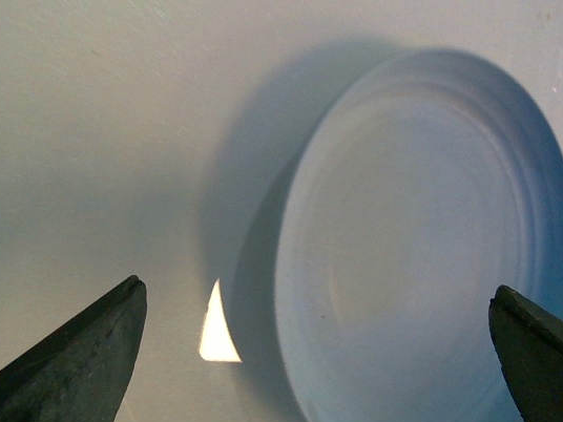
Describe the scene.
A pale, bluish-white round object that looks like a plate or lid sits on a plain light surface, with a soft shadow beside it. Two dark gripper fingers reach in from the lower corners, and a small bright triangular patch shows near the object's left side. The picture is slightly blurry.
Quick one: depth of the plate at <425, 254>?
0.222 meters
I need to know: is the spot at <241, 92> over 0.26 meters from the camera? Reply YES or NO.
NO
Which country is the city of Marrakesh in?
Morocco
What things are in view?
A pale round dish-like object, a plain light surface, and two dark gripper fingers at the edges.
